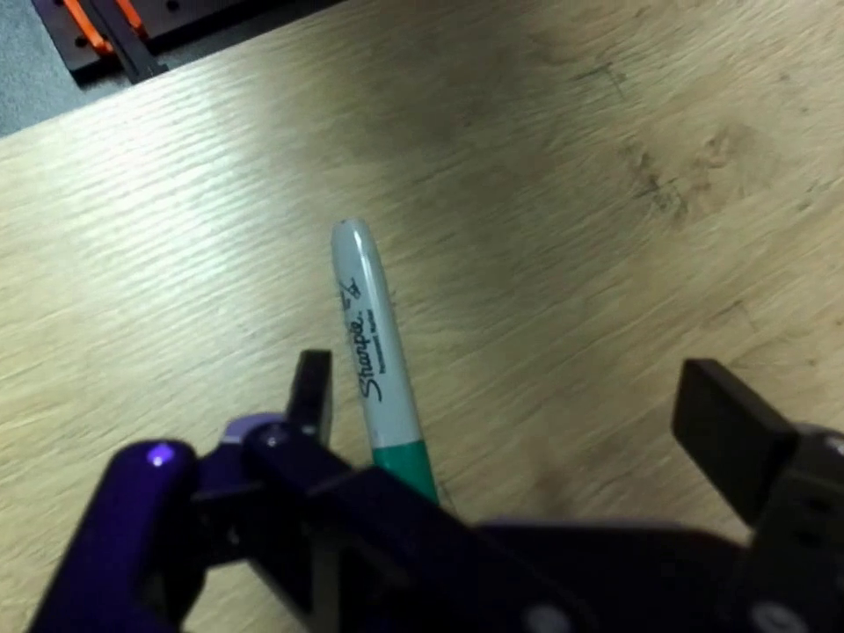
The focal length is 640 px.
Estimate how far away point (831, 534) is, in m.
0.086
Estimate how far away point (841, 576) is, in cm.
7.6
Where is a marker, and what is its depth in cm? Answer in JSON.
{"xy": [374, 351], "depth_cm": 24.7}
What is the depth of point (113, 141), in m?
0.264
